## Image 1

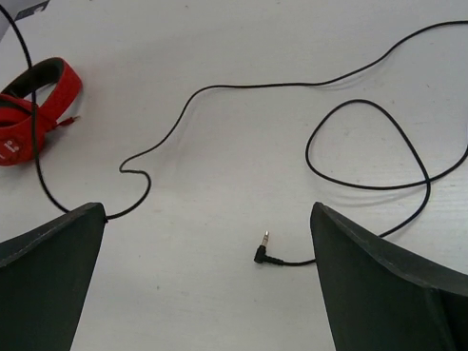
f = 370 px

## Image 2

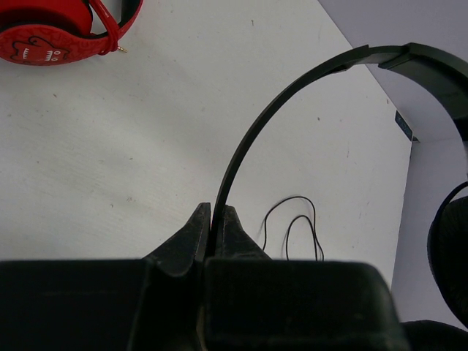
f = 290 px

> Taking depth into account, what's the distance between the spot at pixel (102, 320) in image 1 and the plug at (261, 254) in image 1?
Around 16.9 centimeters.
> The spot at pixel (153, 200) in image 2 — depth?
Around 33.6 centimeters.
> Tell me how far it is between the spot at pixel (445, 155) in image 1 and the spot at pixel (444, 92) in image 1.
Around 6.0 centimeters.
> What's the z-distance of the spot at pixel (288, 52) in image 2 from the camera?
Around 49.3 centimeters.
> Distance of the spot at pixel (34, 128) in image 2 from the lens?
Around 26.9 centimeters.
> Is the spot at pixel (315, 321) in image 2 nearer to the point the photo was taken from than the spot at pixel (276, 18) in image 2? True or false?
True.
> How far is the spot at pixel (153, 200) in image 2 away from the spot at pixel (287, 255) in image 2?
Around 24.6 centimeters.
